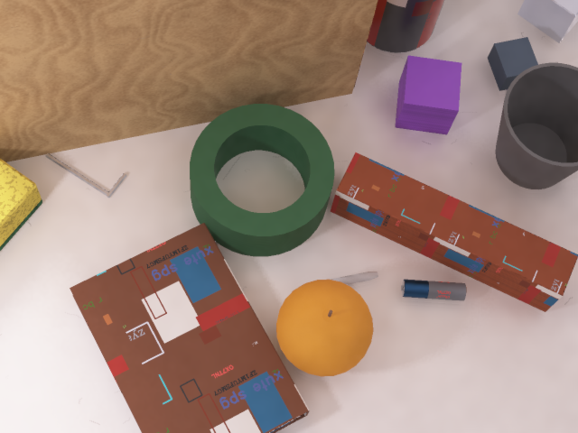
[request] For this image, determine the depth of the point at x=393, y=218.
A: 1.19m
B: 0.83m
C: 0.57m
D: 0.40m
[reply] B
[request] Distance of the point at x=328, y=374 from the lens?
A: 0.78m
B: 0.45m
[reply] A
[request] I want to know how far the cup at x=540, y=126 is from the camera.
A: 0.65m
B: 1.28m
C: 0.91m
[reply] C
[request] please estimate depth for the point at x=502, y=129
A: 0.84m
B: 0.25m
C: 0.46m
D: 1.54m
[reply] A
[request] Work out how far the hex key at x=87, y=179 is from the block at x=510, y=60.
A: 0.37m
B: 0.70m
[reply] A
